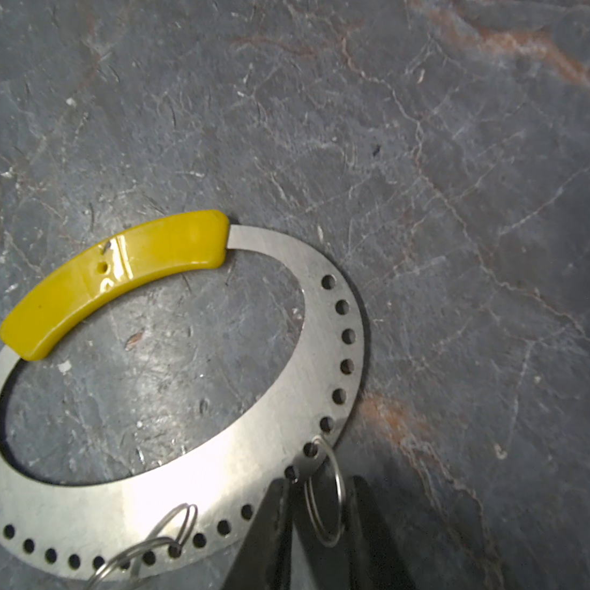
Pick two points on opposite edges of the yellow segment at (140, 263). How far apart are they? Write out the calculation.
Physical size ≈ 8.2 cm
Edge pixels: (0, 336), (227, 219)
Size in pixels = √((227 − 0)² + (336 − 219)²) = 255 px
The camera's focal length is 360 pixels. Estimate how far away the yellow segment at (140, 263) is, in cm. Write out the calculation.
Distance = focal length × physical size ÷ size in pixels = 360 × 8.2 ÷ 255 = 11.6 cm
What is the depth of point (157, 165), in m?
0.122
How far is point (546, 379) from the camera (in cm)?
9.8
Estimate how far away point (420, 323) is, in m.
0.104
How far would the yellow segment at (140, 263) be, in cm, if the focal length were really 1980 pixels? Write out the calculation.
Distance = focal length × physical size ÷ size in pixels = 1980 × 8.2 ÷ 255 = 63.7 cm
